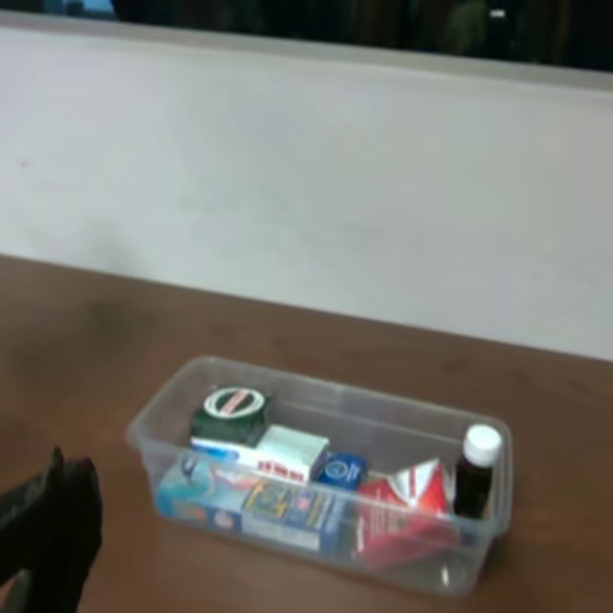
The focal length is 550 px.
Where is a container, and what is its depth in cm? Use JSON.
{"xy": [399, 431], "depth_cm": 54.0}
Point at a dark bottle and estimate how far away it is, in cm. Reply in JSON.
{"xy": [482, 445], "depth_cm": 46.0}
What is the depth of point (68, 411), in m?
0.617
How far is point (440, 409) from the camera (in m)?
0.519
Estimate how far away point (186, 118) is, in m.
0.766
